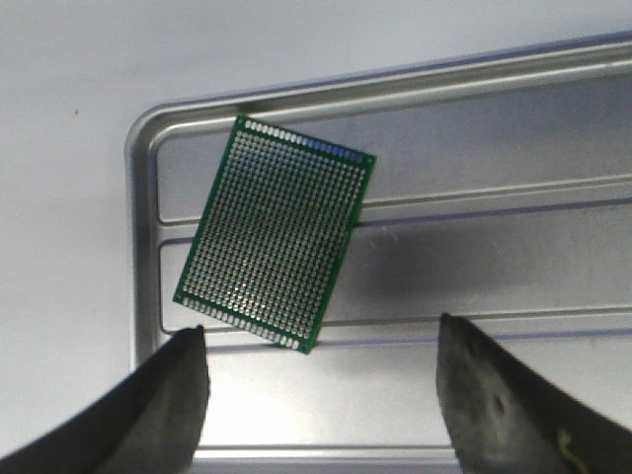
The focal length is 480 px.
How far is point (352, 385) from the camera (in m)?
0.177
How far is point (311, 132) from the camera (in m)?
0.187
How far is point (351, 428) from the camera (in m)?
0.176
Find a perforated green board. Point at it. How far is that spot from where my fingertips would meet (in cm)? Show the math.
Where the fingertips would meet: pixel (322, 358), depth ~ 11.7 cm
Perforated green board: pixel (275, 242), depth ~ 18.7 cm
Forward = object depth - fingertip depth = 18.7 - 11.7 = 7.0 cm
Right of the fingertips ~ -1.8 cm
Down from the fingertips ~ -2.6 cm
Total distance = sqrt(forward**2 + right**2 + down**2) = sqrt(7.0**2 + (-1.8)**2 + (-2.6)**2) = 7.7 cm
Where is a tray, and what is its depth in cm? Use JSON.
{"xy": [494, 129], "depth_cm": 17.3}
